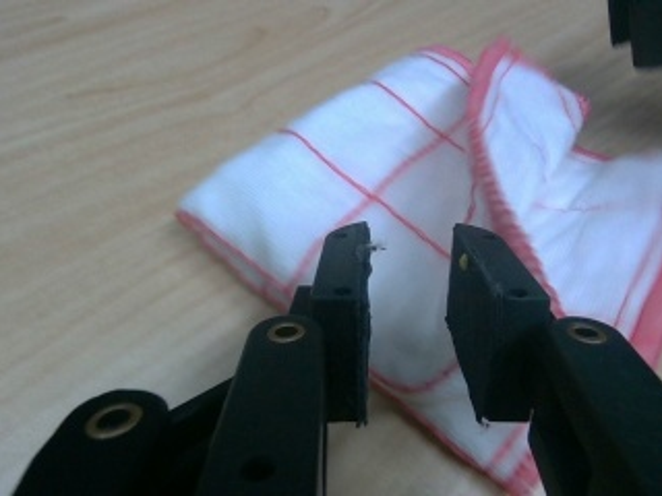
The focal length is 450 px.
The spot at 75,286 has a depth from the camera of 15 cm.
From the viewpoint of this photo, the cloth seen at 416,195 is 15 cm away.
Relative to the camera, the spot at 423,23 sits at a depth of 25 cm.
Along the depth axis, the spot at 414,36 lies beyond the spot at 569,255 by 9 cm.
Ranking the spot at 445,377 and the spot at 547,25 by depth, the farther comes out as the spot at 547,25.
The distance from the cloth seen at 416,195 to the spot at 178,370 is 9 cm.
From the viewpoint of this photo, the spot at 178,370 is 13 cm away.
